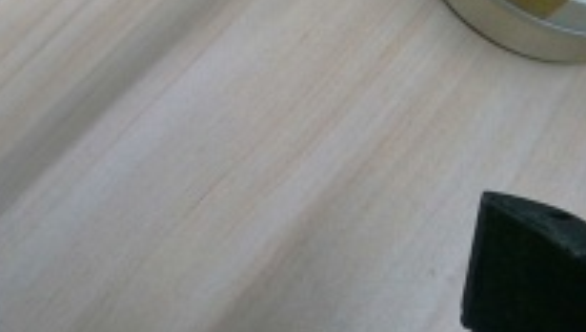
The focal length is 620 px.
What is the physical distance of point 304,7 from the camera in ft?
0.584

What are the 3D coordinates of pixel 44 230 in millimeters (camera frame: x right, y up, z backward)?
(-56, -15, -133)

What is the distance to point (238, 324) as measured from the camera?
0.137 m

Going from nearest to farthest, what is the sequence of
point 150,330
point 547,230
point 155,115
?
point 547,230 → point 150,330 → point 155,115

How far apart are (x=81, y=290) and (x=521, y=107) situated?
126 millimetres

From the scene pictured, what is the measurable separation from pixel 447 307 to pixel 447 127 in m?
0.048

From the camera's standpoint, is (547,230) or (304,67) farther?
(304,67)

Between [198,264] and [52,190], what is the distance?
0.125 ft

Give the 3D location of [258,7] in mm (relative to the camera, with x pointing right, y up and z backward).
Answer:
(-10, 44, -174)

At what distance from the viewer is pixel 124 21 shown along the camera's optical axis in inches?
6.33

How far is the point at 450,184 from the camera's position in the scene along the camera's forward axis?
16.6 centimetres

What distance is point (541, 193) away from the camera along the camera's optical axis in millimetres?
172

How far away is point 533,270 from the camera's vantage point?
89 millimetres

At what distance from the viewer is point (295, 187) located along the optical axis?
15.4 centimetres

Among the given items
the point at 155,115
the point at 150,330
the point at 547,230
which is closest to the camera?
the point at 547,230

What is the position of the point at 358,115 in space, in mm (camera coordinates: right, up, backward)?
(16, 13, -167)

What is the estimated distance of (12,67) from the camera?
0.481ft

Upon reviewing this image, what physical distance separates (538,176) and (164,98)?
99 millimetres

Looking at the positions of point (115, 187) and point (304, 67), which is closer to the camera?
point (115, 187)

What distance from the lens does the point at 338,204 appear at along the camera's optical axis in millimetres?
155

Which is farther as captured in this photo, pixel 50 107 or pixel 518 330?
pixel 50 107

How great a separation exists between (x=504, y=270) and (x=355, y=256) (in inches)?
2.36

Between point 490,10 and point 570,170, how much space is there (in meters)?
0.047
